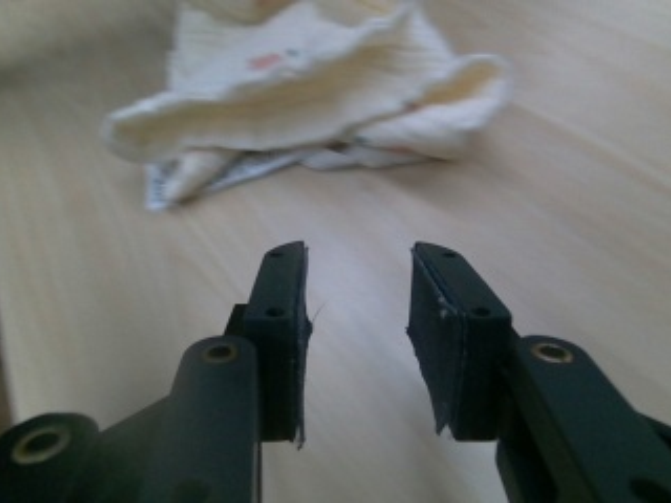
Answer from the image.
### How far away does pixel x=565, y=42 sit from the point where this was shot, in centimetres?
Measured from the camera, pixel x=565, y=42 is 21.2 cm away.

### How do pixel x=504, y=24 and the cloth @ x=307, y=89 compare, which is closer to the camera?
Measured from the camera, the closer of pixel x=504, y=24 and the cloth @ x=307, y=89 is the cloth @ x=307, y=89.

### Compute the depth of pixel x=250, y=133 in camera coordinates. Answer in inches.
Pixel x=250, y=133 sits 7.8 in from the camera.

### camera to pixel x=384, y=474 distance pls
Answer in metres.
Along the camera's viewing axis, pixel x=384, y=474 is 0.121 m out.

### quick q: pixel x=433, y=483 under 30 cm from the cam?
yes

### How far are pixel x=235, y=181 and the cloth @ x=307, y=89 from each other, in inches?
From pixel x=235, y=181 to the cloth @ x=307, y=89 it is 2.0 in.

